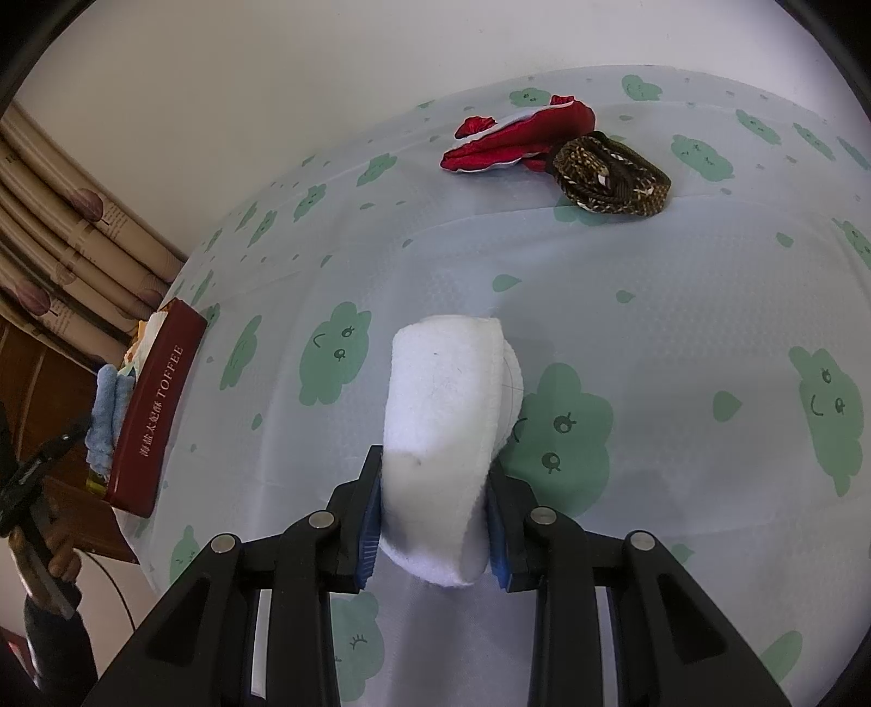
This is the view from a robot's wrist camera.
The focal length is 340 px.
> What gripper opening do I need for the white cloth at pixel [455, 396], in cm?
3.5 cm
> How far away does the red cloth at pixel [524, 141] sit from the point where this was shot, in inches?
6.9 in
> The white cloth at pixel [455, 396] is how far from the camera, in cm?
10.2 cm
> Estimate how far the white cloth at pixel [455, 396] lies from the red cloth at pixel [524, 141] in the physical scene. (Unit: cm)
18.0 cm
